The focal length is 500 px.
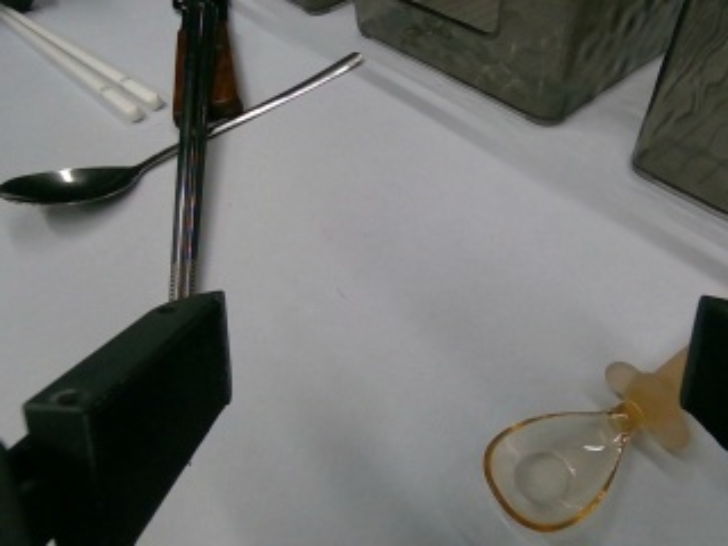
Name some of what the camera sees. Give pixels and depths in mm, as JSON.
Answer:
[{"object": "white chopsticks", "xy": [69, 60], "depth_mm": 323}]

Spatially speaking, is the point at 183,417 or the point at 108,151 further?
the point at 108,151

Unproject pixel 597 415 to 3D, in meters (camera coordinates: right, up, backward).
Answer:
(0.065, -0.040, -0.132)

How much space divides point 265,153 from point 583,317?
0.523 feet

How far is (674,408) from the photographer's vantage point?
0.414 ft

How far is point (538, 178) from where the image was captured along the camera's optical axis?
0.667 feet

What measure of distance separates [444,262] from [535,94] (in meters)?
0.098

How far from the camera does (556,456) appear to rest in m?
0.132

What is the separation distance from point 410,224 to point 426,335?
0.172 ft

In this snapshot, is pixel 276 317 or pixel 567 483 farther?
pixel 276 317

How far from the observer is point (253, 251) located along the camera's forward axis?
19.7 cm

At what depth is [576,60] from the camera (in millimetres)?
203

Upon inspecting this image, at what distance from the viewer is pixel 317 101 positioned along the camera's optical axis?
0.856 feet

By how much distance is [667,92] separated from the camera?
0.171 m

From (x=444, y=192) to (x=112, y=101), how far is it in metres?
0.199

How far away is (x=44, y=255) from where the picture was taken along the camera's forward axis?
0.210 m

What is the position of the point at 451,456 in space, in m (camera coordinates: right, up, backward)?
(0.025, -0.051, -0.136)
